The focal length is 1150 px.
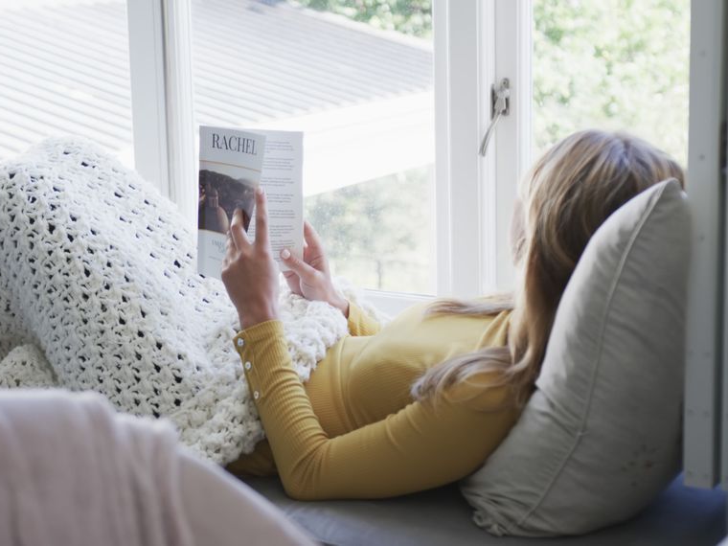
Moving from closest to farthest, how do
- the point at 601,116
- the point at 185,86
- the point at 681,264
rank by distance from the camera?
1. the point at 681,264
2. the point at 601,116
3. the point at 185,86

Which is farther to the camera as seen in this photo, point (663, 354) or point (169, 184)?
point (169, 184)

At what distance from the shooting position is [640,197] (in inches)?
53.4

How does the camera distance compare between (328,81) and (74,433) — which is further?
(328,81)

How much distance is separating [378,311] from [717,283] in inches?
35.0

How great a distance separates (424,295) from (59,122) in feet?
3.59

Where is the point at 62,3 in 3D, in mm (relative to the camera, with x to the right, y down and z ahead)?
(-738, -661, 2803)

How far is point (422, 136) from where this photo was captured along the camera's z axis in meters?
2.28

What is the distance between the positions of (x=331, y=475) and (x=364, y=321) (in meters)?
0.50

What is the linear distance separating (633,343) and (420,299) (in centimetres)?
101

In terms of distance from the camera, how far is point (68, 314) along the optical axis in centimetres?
178

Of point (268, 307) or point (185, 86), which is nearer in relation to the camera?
point (268, 307)

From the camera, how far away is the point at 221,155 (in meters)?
1.80

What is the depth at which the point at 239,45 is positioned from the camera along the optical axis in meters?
2.54

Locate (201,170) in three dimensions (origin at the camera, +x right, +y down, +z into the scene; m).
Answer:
(-0.26, -0.16, 1.83)

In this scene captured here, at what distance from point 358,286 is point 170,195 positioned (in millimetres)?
592

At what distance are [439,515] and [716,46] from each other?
0.70m

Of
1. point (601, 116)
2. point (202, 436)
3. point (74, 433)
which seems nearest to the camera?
point (74, 433)

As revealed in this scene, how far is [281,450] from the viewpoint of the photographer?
1640mm

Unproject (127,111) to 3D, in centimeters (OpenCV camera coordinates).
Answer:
(-57, -39, 276)

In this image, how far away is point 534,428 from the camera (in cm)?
147

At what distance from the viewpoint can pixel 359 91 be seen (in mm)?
2356

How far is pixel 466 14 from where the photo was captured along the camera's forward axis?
2.14 metres
